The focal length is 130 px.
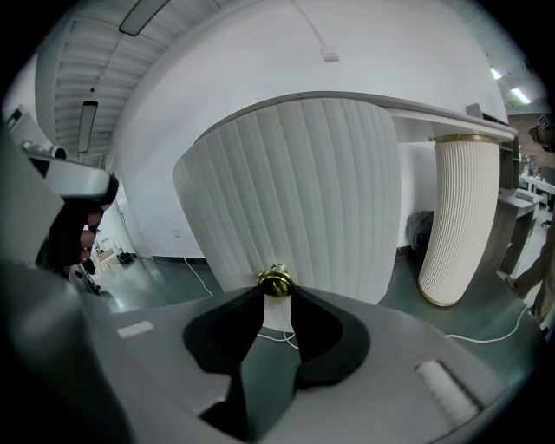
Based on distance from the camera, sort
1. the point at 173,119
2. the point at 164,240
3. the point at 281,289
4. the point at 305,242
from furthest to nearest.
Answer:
the point at 164,240 > the point at 173,119 > the point at 305,242 > the point at 281,289

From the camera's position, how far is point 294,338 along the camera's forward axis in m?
0.497

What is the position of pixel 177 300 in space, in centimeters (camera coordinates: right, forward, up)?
(-87.8, 88.5, -68.3)

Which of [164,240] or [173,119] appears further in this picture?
[164,240]

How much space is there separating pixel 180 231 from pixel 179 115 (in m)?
1.081

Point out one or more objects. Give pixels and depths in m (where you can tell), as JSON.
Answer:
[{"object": "ribbed pedestal", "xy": [455, 217]}, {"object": "small brass knob", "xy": [276, 282], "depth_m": 0.101}]

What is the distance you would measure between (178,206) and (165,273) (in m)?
0.926

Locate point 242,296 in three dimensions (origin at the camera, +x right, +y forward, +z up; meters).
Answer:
(-0.025, 0.086, -0.053)

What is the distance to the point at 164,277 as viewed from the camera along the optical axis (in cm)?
121.2

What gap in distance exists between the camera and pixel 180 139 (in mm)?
809

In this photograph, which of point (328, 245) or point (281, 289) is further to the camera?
point (328, 245)

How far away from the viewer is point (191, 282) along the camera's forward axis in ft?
3.512

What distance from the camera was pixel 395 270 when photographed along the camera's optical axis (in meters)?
0.646

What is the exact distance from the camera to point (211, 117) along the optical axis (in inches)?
27.57

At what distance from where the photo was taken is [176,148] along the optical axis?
0.851 meters

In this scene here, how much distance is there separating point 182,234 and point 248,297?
58.49 inches

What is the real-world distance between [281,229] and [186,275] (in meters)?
1.528

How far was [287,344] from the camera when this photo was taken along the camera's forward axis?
0.485 m
